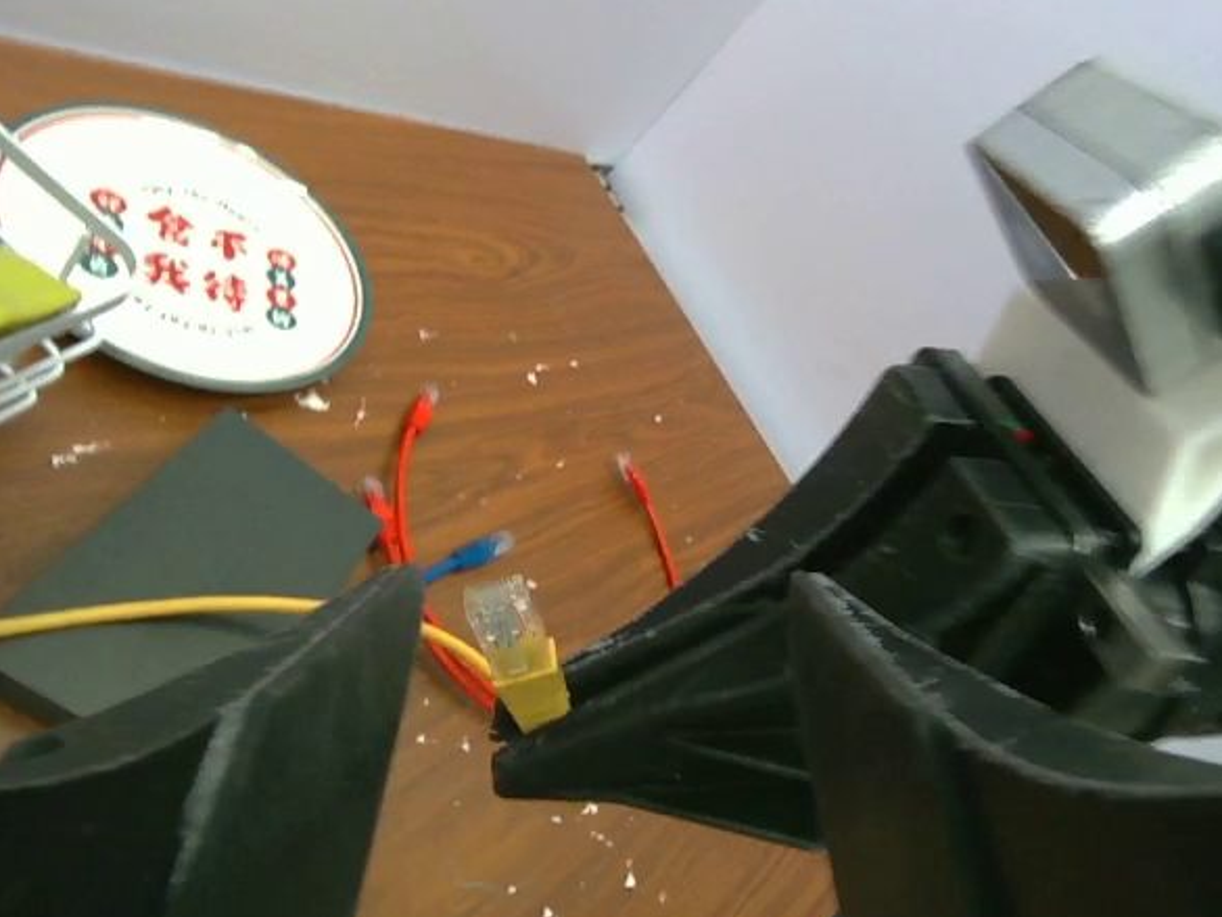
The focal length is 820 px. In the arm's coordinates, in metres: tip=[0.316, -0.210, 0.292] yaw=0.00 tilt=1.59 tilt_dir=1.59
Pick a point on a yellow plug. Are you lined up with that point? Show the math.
Yellow plug: at (514, 644)
Where the gripper would land if lowered vertically: (534, 637)
Error right in the image ~ -0.003 m
Error up in the image ~ -0.002 m
Image right, in the arm's axes = (cos(yaw), sin(yaw)) = (cos(0.00), sin(0.00)) = (1.000, 0.000)
Image up, in the arm's axes = (-sin(yaw), cos(yaw)) = (0.000, 1.000)
Move = error right * image right + error up * image up = -0.003 * (1.000, 0.000) + (-0.002) * (0.000, 1.000) = (-0.003, -0.002) m
Target = tip + move = (0.316, -0.210) + (-0.003, -0.002) = (0.313, -0.212) m
Length of the move = sqrt((-0.003)**2 + (-0.002)**2) = 0.004 m
Lined up (within 0.02 m)? 0.004 < 0.02, so yes
